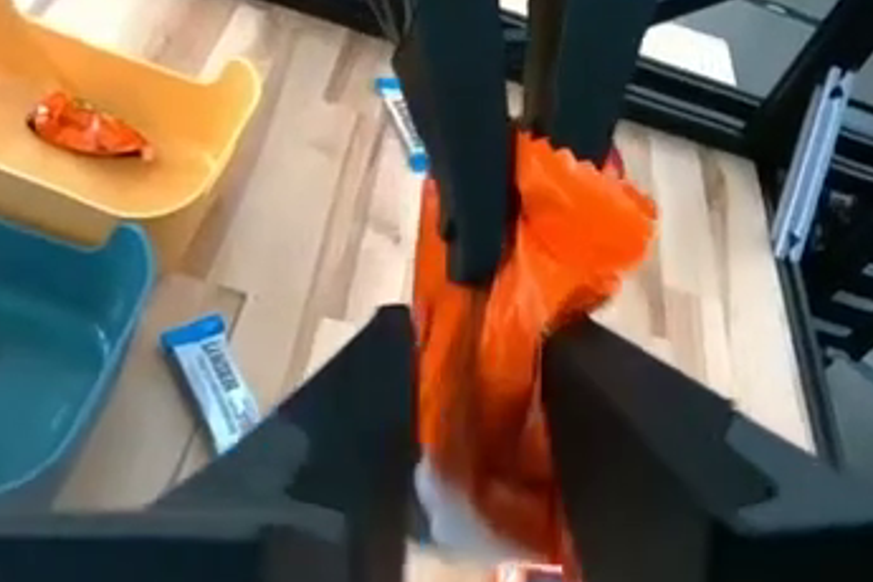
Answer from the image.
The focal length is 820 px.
Q: Raising the minimum range of a depth filter until one of the orange candy at (x=89, y=125) or the orange-wrapped candy at (x=550, y=272) is dropped, which goes first? Format: JSON
A: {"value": "the orange-wrapped candy"}
Q: Reading the photo as a north-up map, which of the orange-wrapped candy at (x=550, y=272) or the orange candy at (x=89, y=125) would you reach first when walking in from its southern edge? Format: JSON
A: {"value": "the orange-wrapped candy"}
Q: Does the orange candy at (x=89, y=125) fail to be farther from the camera than the orange-wrapped candy at (x=550, y=272)? Format: JSON
A: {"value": "no"}
Q: If I tell the robot to shift its gripper rightward in the camera frame, will that help it reach the orange candy at (x=89, y=125)? Format: JSON
A: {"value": "no"}
Q: If you push the orange candy at (x=89, y=125) toward the centre of the photo, on which side of it are you, right or left? Format: JSON
A: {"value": "left"}
Q: Ranking the objects by how close they appear to the image's bottom edge, closest first, does the orange candy at (x=89, y=125) rank above the orange-wrapped candy at (x=550, y=272)? Format: JSON
A: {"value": "no"}
